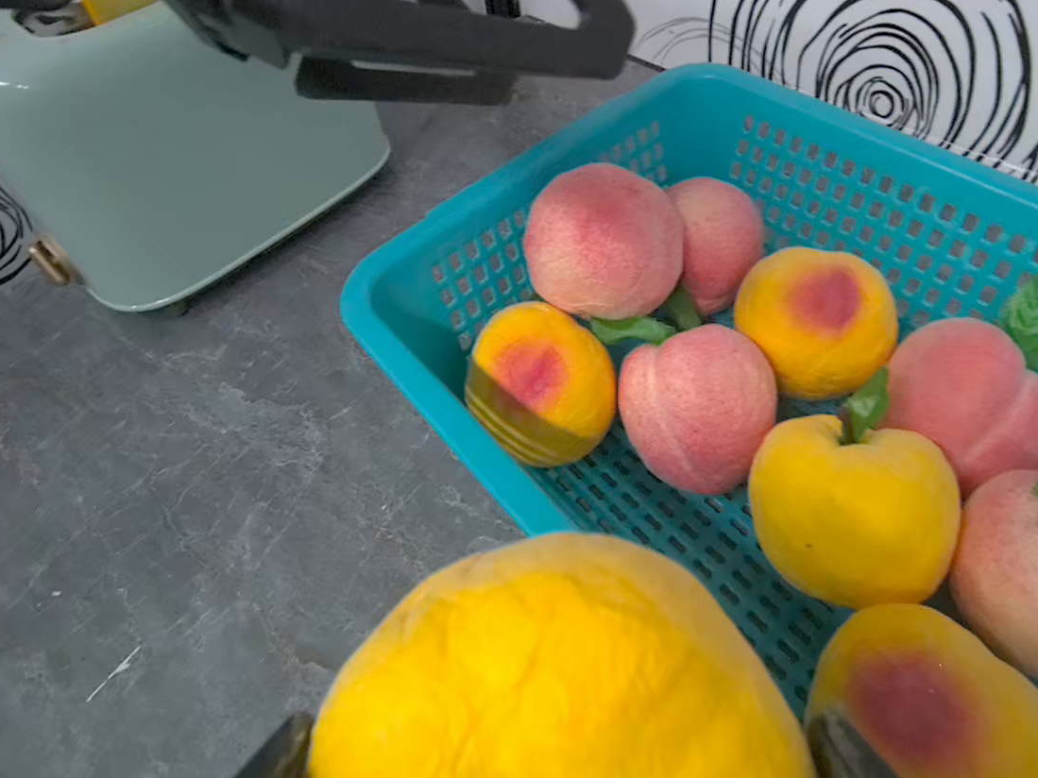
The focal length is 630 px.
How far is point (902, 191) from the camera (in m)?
0.320
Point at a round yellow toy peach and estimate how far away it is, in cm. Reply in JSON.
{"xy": [542, 373], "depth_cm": 28.9}
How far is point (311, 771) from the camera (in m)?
0.082
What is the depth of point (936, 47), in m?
0.458
